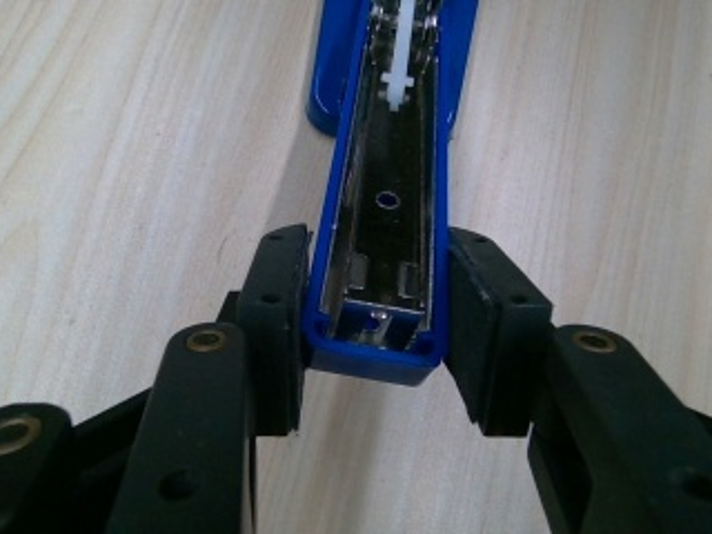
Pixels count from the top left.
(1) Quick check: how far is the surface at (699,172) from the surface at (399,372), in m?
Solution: Roughly 0.150 m.
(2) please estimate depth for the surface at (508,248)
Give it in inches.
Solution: Roughly 6.3 in.
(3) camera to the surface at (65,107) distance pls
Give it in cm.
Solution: Roughly 15.6 cm.
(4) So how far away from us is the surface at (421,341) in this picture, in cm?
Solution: Roughly 9.2 cm.
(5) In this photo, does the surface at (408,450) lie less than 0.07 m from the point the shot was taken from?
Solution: No.
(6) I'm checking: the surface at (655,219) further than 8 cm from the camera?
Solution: Yes.
